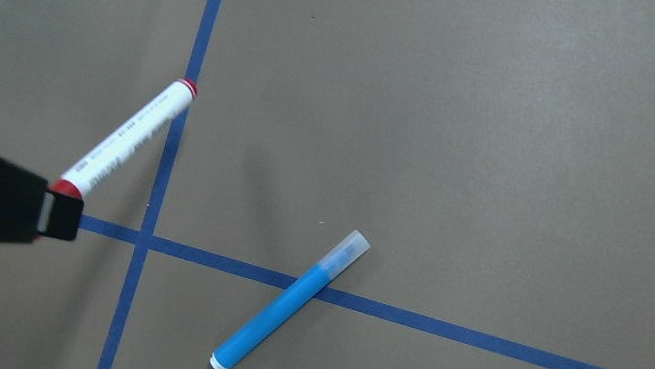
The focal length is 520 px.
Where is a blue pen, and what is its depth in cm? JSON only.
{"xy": [285, 304], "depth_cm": 34.8}
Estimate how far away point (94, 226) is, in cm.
37.9
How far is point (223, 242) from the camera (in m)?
0.368
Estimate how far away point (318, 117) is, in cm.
36.8
